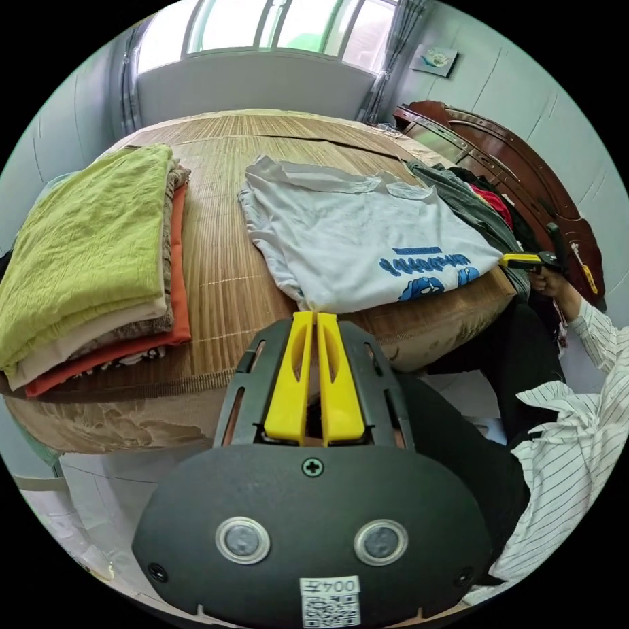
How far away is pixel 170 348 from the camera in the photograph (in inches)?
9.37

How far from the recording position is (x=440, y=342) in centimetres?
43.5

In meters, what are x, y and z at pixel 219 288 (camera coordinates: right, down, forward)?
(-0.159, -0.044, 0.300)

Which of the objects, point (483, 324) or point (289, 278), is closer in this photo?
point (289, 278)

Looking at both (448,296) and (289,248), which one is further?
(448,296)

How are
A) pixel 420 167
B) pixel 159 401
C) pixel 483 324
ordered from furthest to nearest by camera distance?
1. pixel 420 167
2. pixel 483 324
3. pixel 159 401

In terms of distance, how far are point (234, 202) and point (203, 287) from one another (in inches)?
10.54

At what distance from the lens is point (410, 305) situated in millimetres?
390

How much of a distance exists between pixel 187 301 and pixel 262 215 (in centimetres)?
24.5

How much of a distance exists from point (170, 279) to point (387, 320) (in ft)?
1.248

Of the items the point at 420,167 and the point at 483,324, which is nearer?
the point at 483,324

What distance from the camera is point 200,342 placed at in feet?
0.833

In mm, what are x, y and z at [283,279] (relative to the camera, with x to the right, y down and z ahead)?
(-49, -56, 306)

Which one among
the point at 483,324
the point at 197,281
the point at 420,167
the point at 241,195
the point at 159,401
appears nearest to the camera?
the point at 159,401

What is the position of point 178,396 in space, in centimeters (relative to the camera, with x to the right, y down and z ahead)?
(-19.7, 11.7, 22.1)

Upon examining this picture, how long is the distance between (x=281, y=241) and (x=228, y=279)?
0.380 feet

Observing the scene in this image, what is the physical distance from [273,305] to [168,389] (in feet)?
0.680

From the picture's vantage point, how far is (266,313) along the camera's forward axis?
0.979 feet

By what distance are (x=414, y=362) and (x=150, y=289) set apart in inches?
20.63

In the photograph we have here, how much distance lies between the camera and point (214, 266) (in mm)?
318

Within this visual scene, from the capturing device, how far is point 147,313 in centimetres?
17.4

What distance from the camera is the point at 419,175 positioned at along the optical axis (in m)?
0.841

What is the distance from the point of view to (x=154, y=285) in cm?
16.2
